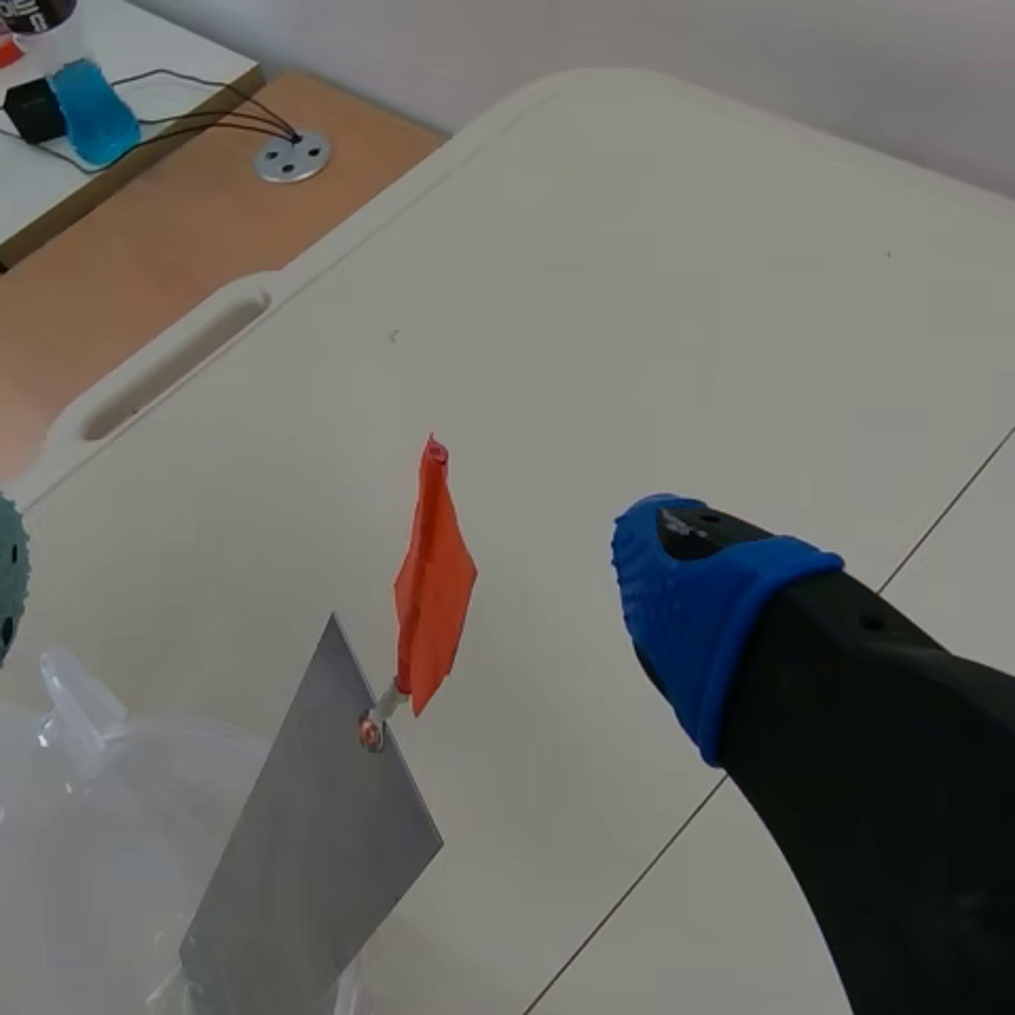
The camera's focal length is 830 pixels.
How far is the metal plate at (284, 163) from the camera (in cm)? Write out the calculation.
Real span ≈ 7.6 cm
Edges: (254, 166), (331, 150)
Apparent span = √((331 - 254)² + (166 - 150)²) = 79 px
Depth = focal length · real span / apparent span = 830 · 7.6 / 79 = 79.8 cm
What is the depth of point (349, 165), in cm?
78.1
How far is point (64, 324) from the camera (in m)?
0.725
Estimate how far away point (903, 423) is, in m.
0.291
